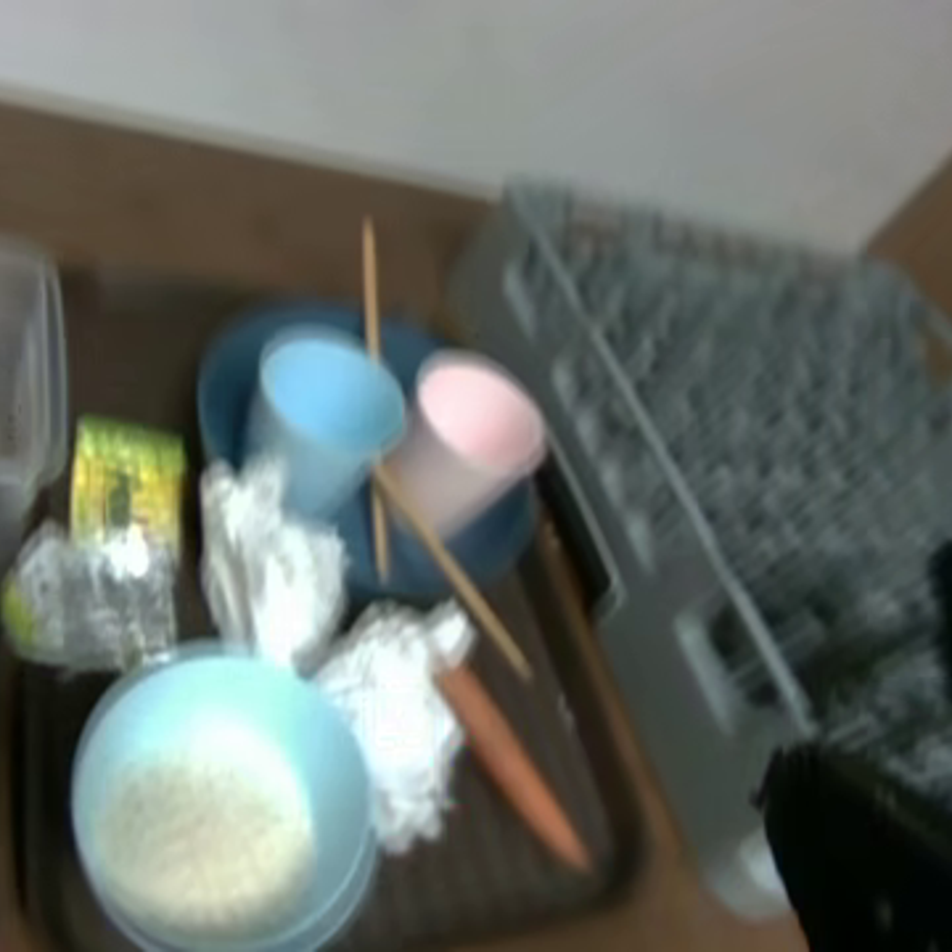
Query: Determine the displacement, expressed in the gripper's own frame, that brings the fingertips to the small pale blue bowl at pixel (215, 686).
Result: left: 2.5 inches, down: 6.8 inches, forward: 8.7 inches
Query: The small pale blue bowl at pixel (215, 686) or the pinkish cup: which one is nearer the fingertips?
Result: the small pale blue bowl
